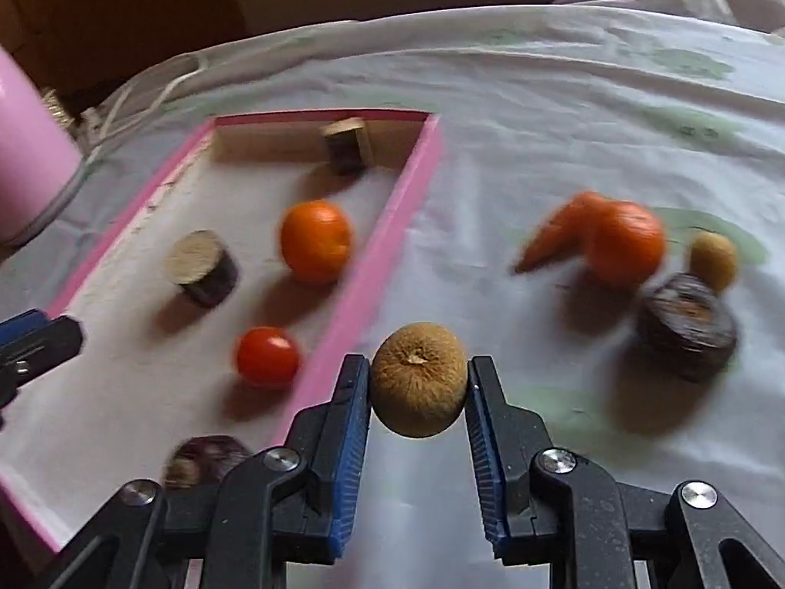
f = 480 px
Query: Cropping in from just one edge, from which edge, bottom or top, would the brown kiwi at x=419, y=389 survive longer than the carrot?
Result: Top.
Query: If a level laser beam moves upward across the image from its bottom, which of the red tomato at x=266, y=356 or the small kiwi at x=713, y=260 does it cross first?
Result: The red tomato.
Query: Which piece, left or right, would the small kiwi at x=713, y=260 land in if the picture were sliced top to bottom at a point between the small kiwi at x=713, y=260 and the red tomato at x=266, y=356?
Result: Right.
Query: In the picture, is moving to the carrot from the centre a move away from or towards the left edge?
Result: Away from.
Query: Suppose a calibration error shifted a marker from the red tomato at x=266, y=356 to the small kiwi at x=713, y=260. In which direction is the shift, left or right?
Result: Right.
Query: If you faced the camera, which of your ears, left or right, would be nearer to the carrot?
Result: Left.
